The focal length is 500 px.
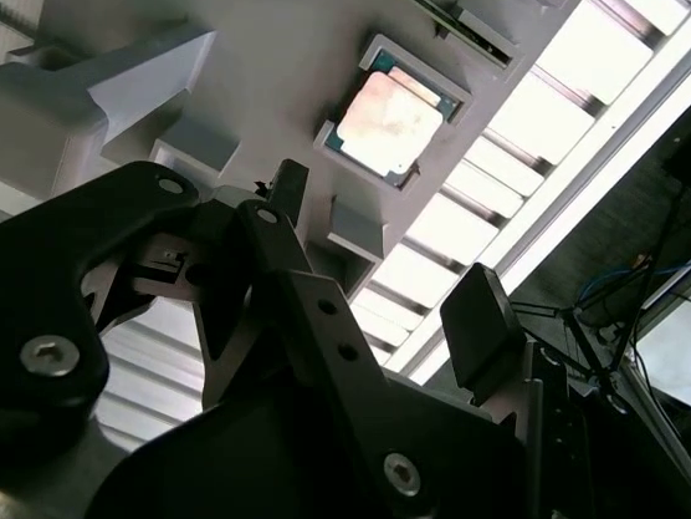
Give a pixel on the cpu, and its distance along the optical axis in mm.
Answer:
(390,121), 246 mm

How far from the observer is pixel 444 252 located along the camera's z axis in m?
0.310

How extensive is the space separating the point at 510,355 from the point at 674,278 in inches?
43.59

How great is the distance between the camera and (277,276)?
3.58 inches

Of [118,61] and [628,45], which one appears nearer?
[118,61]

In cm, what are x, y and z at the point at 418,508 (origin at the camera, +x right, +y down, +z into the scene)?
(0.9, 3.1, 6.1)

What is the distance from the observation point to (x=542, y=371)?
10.9 centimetres

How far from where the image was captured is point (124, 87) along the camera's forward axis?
16.7 cm

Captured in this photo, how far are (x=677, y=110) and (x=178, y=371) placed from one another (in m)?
0.362

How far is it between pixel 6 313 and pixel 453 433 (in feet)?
0.218

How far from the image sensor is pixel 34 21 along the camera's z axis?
0.810 feet

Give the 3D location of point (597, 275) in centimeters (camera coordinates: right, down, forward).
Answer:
(67.6, 4.4, 131.0)

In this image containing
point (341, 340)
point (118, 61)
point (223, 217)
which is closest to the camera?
point (341, 340)

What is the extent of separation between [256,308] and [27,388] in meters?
0.044

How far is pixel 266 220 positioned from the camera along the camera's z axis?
0.359ft

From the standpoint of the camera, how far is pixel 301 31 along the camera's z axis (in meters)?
0.240

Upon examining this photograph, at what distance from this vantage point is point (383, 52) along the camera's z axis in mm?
233

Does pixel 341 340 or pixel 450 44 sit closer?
pixel 341 340
